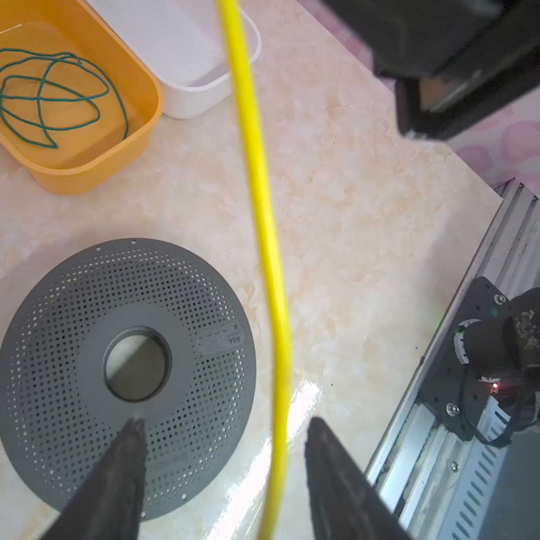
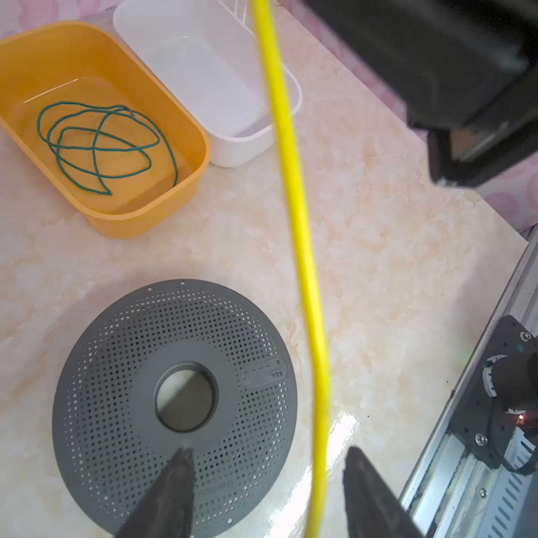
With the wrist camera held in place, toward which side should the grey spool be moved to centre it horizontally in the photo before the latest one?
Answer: right
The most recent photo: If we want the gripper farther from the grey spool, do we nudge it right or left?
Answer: right
